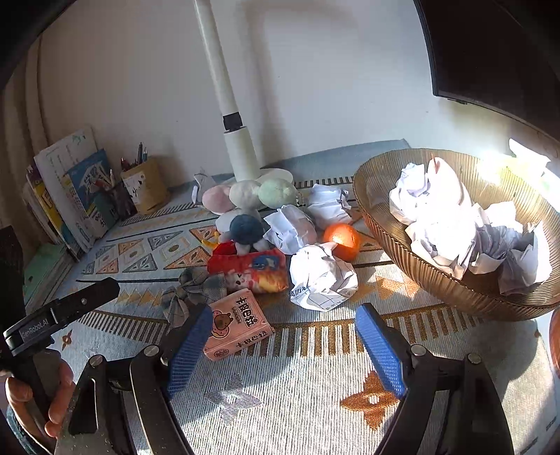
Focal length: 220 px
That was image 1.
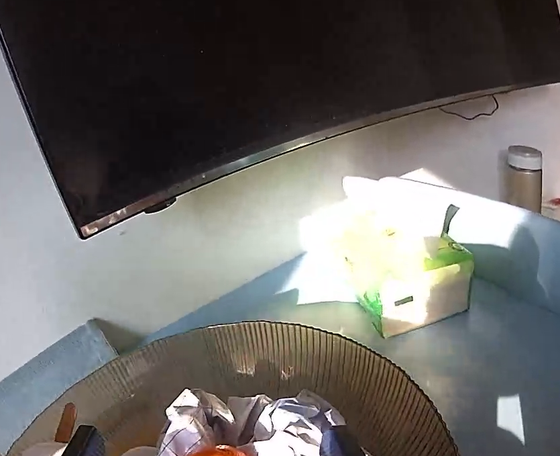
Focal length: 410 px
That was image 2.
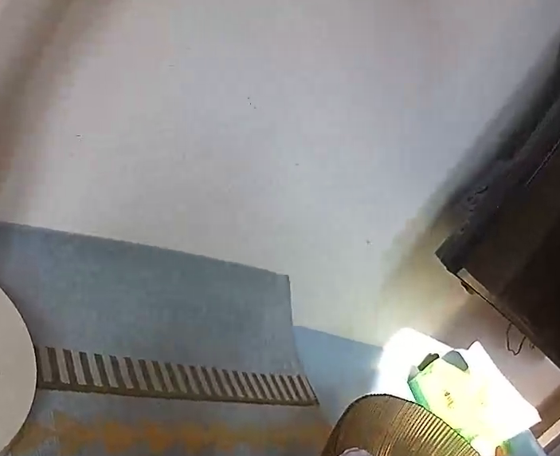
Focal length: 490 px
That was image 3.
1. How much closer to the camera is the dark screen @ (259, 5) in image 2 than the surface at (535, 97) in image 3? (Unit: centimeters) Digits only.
17.2
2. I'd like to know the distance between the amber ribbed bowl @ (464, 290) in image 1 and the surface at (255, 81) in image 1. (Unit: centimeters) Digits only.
45.0
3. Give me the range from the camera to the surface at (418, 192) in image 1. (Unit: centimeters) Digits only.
18.6
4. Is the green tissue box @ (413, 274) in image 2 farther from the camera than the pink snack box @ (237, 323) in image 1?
yes
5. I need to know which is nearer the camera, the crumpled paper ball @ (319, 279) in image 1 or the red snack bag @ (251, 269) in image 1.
crumpled paper ball
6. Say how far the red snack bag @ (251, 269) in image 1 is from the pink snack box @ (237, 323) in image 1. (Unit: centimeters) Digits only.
5.6
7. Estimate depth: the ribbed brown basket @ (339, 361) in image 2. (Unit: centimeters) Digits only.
25.4
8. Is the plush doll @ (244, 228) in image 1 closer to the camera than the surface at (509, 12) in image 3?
yes
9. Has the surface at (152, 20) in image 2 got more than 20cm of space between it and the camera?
yes
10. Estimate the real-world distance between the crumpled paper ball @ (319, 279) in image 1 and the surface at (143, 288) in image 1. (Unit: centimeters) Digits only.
22.8
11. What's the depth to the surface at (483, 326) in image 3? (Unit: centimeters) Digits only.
79.3
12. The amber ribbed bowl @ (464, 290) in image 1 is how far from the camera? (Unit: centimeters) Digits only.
8.0
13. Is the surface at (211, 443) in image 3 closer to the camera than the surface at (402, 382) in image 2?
no
